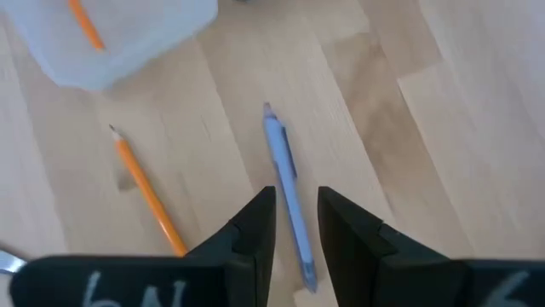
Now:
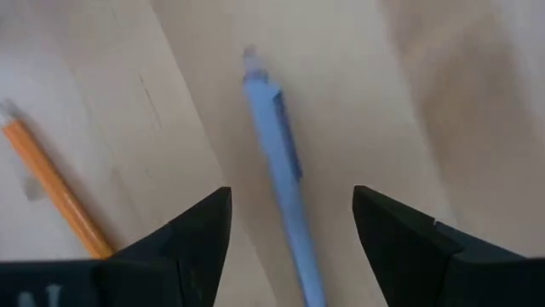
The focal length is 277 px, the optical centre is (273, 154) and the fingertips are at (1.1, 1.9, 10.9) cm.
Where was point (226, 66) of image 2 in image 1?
[253, 111]
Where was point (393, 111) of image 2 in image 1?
[348, 139]
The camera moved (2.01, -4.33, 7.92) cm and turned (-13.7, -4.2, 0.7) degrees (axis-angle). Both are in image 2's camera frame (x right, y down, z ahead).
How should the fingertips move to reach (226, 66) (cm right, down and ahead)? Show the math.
Match in image 1: (253, 111)
Lens distortion: small
Corrected for the turn = (253, 111) rotated by (13.7, 4.2, -0.7) degrees = (272, 39)
Parallax in x = 272 - 226 = 46 px
Pixels from centre = 272 - 273 = -1 px
Depth = (focal length × move right - pixels from centre × move ahead) / parallax = (277 × 2.01 - (-1) × 7.92) / 46 = (556.77 - (-7.92)) / 46 = 564.69 / 46 = 12.3 cm
Right of the camera = (x - centre x) × depth / focal length = (226 - 273) × 12.3 / 277 = -2.1 cm
Down from the camera = (y - centre y) × depth / focal length = (66 - 154) × 12.3 / 277 = -3.9 cm
Offset = (right, down, depth) - fingertips = (-2.1, -3.9, 12.3) - (1.1, 1.9, 10.9) = (-3.2, -5.8, 1.4) cm
Is that point where the fingertips would close? no
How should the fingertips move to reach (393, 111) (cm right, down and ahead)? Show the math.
Match in image 1: (348, 139)
Lens distortion: small
Corrected for the turn = (348, 139) rotated by (13.7, 4.2, -0.7) degrees = (374, 68)
Parallax in y = 68 - 111 = -43 px
Pixels from centre = 68 - 154 = -86 px
Depth = (focal length × move down - pixels from centre × move ahead) / parallax = (277 × (-4.33) - (-86) × 7.92) / (-43) = (-1199.41 - (-681.12)) / (-43) = -518.29 / (-43) = 12.1 cm
Right of the camera = (x - centre x) × depth / focal length = (393 - 273) × 12.1 / 277 = 5.2 cm
Down from the camera = (y - centre y) × depth / focal length = (111 - 154) × 12.1 / 277 = -1.9 cm
Offset = (right, down, depth) - fingertips = (5.2, -1.9, 12.1) - (1.1, 1.9, 10.9) = (4.1, -3.8, 1.2) cm
Is that point where the fingertips would close? no
